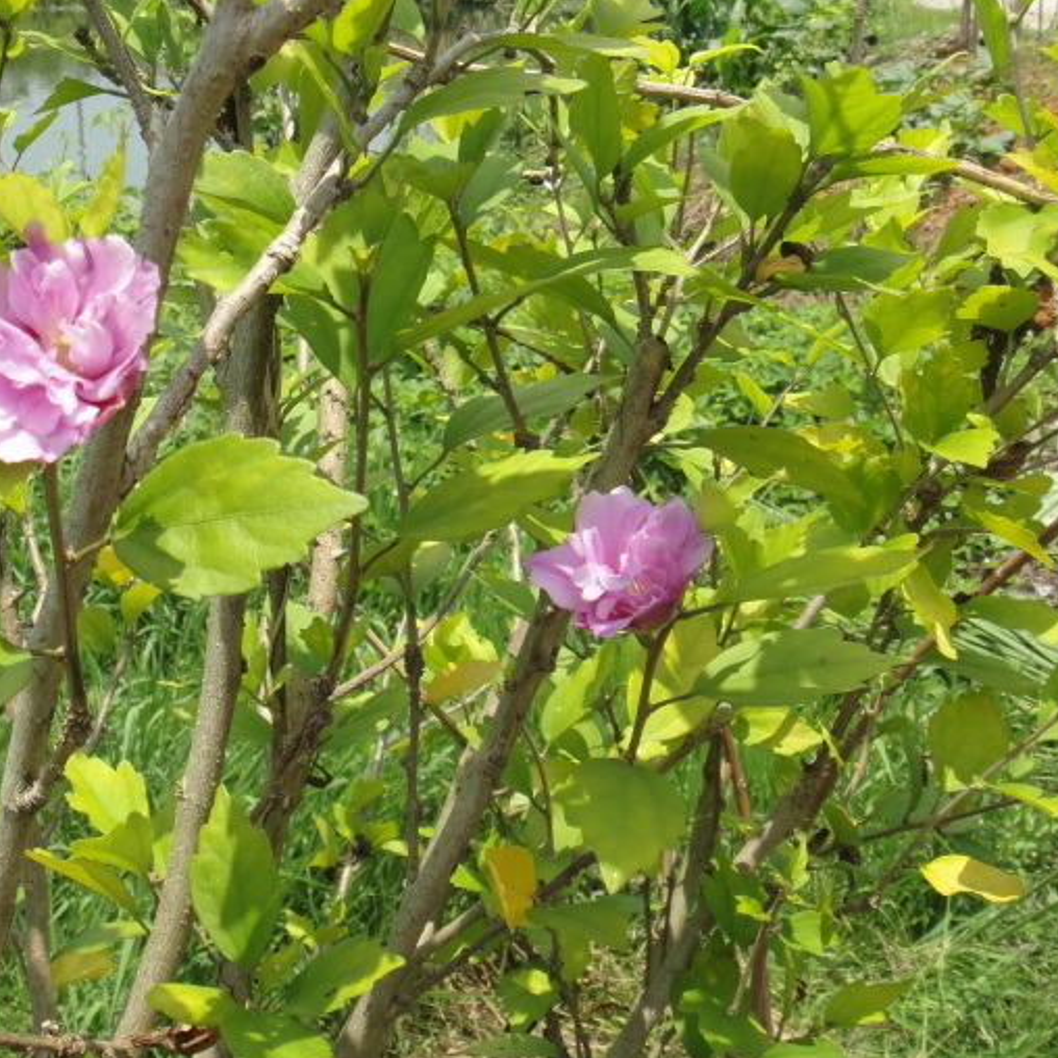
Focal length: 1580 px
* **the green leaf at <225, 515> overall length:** 2.5 in
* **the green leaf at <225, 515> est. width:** 1.5 in
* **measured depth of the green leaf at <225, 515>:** 15.9 in
